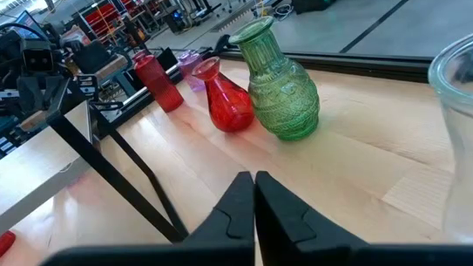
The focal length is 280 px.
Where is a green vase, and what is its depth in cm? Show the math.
Location: (281, 89)
Edge pixels: (250, 97), (300, 65)
Span in the image = √((300 − 250)² + (97 − 65)²) = 59 px
Real span ≈ 6.4 cm
Depth = focal length × real span / span in the image = 280 × 6.4 / 59 = 30.4 cm
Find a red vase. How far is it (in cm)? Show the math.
Location: (231, 112)
Edge pixels: (210, 59), (239, 130)
Span in the image = √((239 − 210)² + (130 − 59)²) = 77 px
Real span ≈ 10.7 cm
Depth = focal length × real span / span in the image = 280 × 10.7 / 77 = 38.9 cm
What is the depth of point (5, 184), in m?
0.250
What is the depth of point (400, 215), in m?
0.216
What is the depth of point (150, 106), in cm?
69.2
